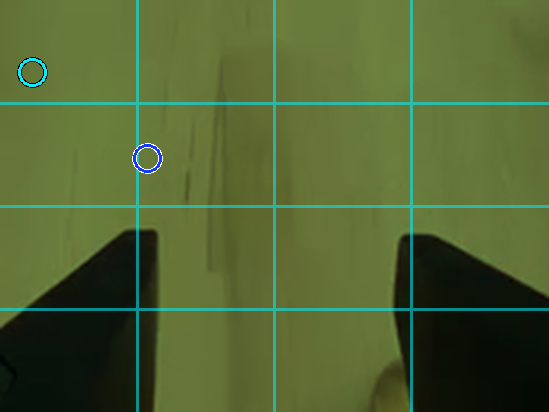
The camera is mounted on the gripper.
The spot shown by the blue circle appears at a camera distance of 266 millimeters.
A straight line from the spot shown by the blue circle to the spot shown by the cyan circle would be 47 millimeters long.
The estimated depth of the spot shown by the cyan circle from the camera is 277 millimeters.
